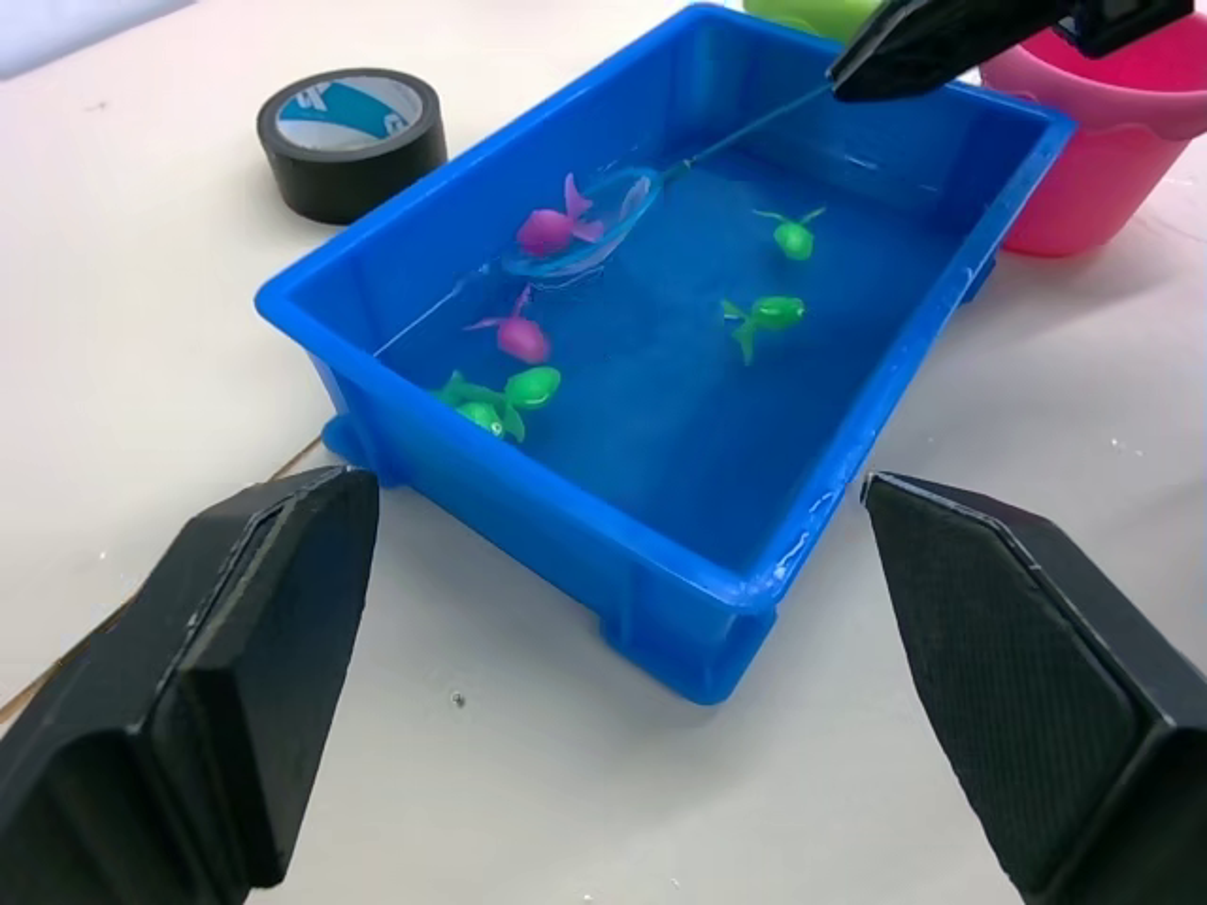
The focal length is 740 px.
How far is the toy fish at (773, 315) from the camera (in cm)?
30.8
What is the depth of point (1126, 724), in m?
0.056
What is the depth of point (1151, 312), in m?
0.344
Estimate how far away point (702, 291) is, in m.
0.320
